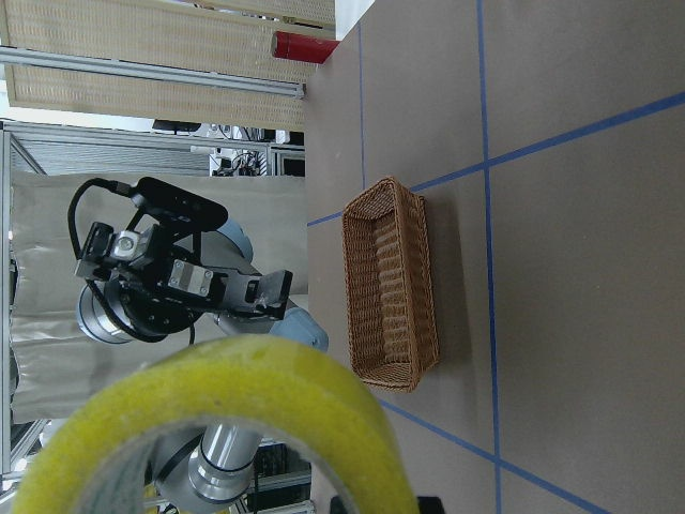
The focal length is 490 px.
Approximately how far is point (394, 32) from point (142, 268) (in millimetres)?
694

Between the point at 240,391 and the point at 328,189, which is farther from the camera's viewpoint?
the point at 328,189

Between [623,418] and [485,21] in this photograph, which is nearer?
[623,418]

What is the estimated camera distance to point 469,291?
707 millimetres

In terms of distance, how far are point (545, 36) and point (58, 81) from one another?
1.617 m

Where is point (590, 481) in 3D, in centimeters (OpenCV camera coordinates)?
(25.9, 23.7, 51.6)

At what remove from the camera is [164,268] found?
0.450 metres

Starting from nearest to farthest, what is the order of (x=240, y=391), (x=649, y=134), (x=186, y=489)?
1. (x=240, y=391)
2. (x=649, y=134)
3. (x=186, y=489)

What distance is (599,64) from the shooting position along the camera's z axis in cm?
50.4

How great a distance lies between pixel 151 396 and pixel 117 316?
0.407 metres

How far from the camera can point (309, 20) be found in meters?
1.813

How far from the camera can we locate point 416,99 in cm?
84.3

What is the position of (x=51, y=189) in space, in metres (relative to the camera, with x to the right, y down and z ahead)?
(-0.992, -0.226, 1.680)

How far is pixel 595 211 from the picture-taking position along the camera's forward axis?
509 millimetres

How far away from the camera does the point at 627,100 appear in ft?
1.563

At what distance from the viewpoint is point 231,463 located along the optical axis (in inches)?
22.35

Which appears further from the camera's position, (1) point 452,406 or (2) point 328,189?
(2) point 328,189

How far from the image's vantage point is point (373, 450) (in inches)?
4.19

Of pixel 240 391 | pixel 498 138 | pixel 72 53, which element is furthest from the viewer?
pixel 72 53

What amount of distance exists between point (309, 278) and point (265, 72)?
0.866 metres

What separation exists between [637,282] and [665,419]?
0.125m

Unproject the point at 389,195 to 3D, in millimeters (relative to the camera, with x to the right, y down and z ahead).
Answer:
(79, -103, 849)

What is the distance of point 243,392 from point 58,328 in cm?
179.8
